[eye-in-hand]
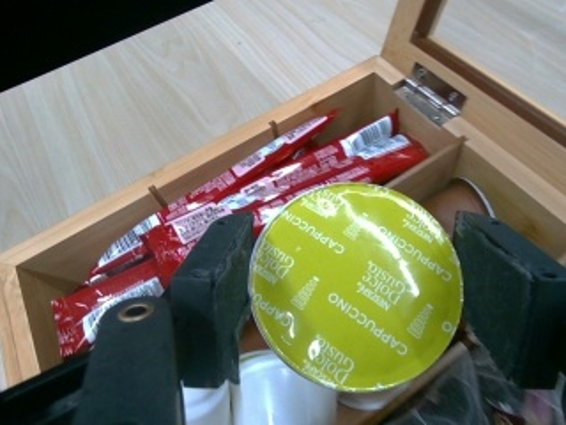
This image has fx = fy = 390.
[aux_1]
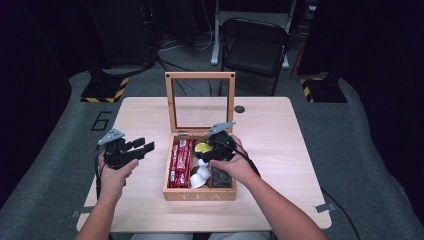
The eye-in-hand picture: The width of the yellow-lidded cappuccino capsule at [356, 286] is 5 cm.
